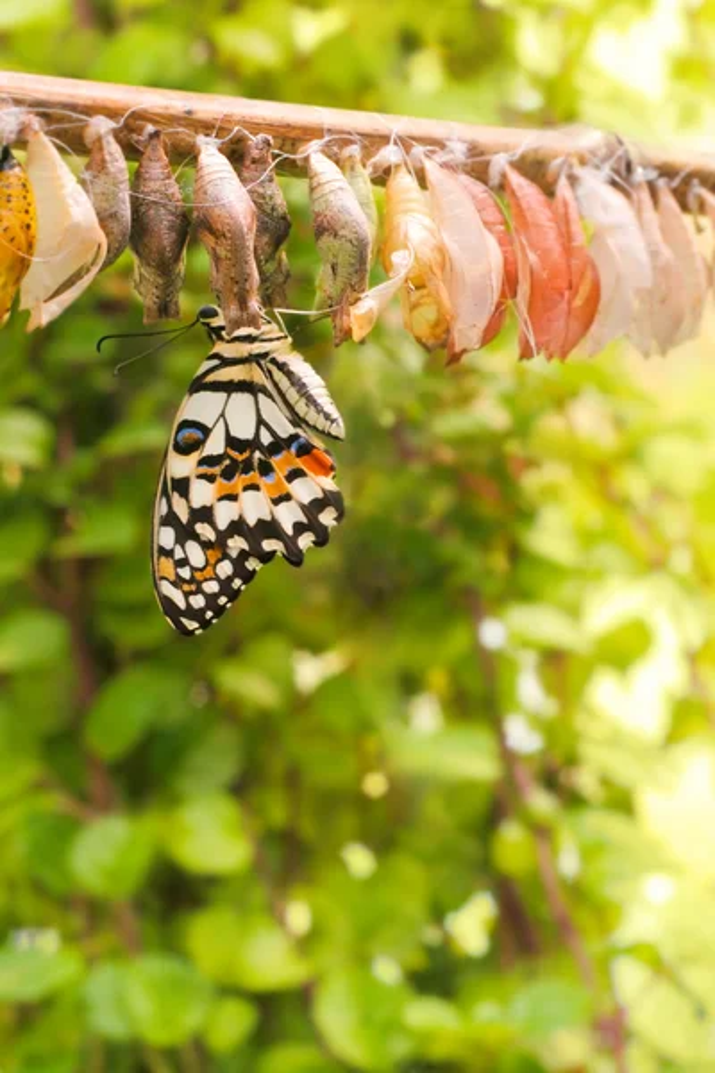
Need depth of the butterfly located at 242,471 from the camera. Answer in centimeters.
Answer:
About 27.2cm
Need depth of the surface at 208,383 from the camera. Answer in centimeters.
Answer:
About 27.7cm
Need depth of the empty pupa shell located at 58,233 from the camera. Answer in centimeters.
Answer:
About 24.0cm
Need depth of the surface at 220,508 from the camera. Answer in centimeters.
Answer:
About 27.0cm
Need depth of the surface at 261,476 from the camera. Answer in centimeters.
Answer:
About 26.8cm
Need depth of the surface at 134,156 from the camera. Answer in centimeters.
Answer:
About 25.1cm
